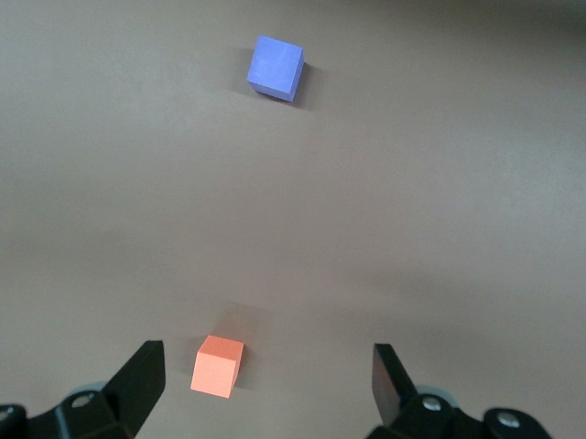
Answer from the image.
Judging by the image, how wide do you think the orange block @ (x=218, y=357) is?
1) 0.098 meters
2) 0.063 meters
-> 2) 0.063 meters
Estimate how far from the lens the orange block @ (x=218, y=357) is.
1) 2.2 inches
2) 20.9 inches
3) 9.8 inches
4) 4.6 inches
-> 2) 20.9 inches
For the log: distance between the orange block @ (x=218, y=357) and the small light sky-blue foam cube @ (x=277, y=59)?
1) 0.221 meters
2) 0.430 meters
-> 2) 0.430 meters
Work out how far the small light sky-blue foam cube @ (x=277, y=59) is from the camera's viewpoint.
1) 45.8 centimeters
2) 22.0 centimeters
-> 1) 45.8 centimeters
